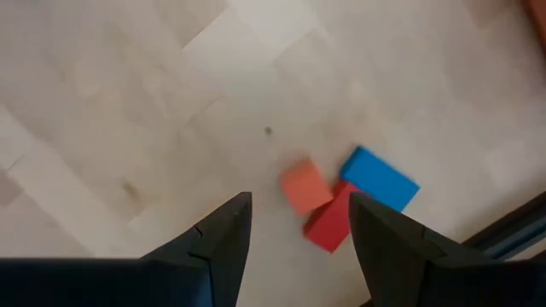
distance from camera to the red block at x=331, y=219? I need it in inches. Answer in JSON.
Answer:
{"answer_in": 9.1}
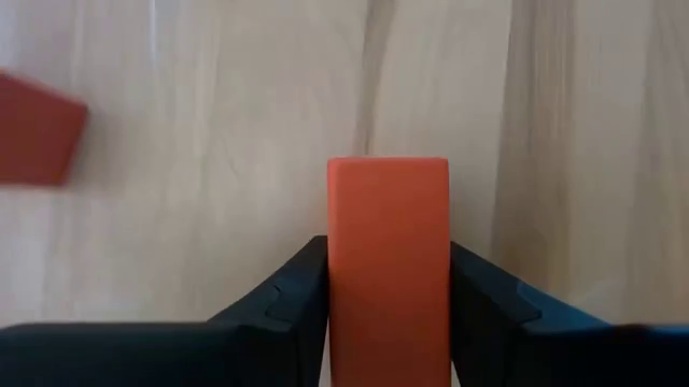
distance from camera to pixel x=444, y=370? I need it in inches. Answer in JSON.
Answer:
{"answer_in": 3.1}
